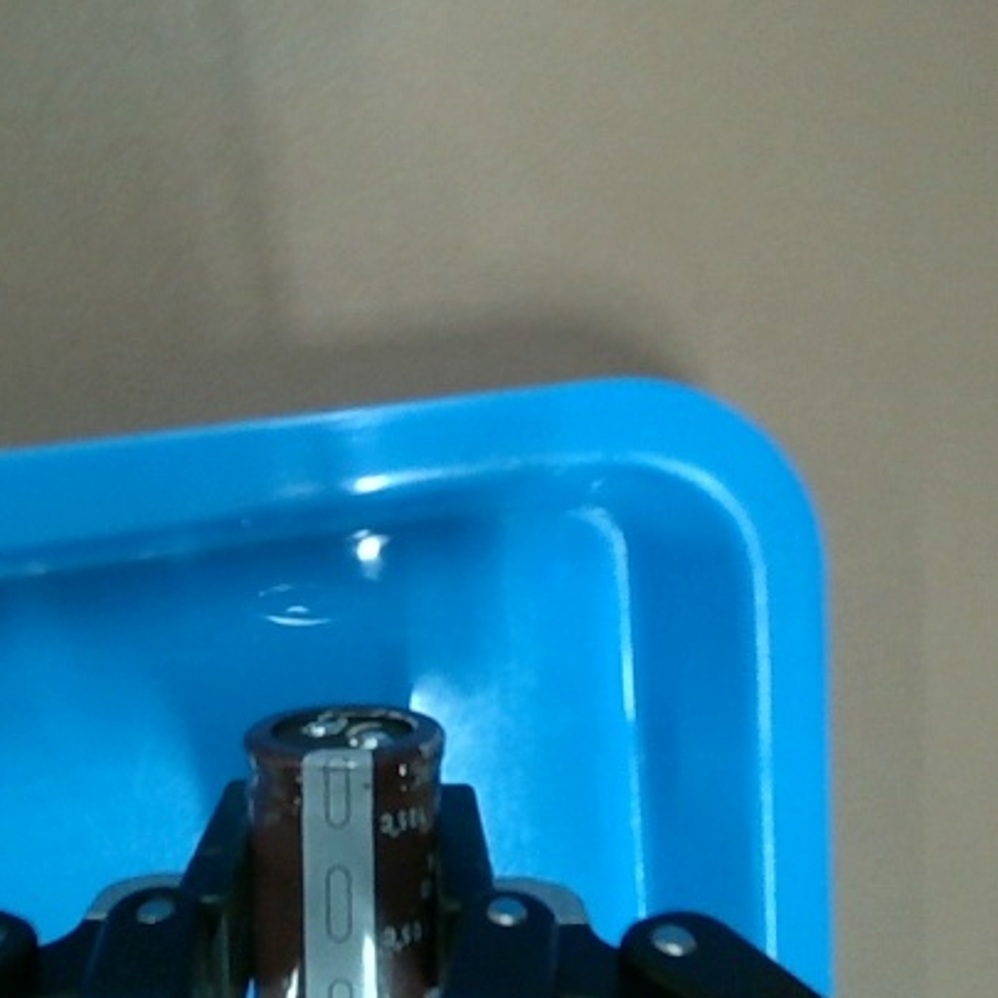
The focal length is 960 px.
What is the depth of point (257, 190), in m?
0.165
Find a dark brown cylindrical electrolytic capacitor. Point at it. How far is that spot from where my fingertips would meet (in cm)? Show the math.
Where the fingertips would meet: pixel (349, 871), depth ≈ 16.4 cm
Dark brown cylindrical electrolytic capacitor: pixel (343, 789), depth ≈ 12.5 cm
Ahead = object depth − fingertip depth = 12.5 − 16.4 = -3.9 cm
Right of the fingertips ≈ 0.2 cm
Down from the fingertips ≈ -2.6 cm
Total distance = √(ahead² + right² + down²) = √((-3.9)² + 0.2² + (-2.6)²) = 4.7 cm
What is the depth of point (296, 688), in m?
0.178
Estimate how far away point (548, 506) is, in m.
0.181
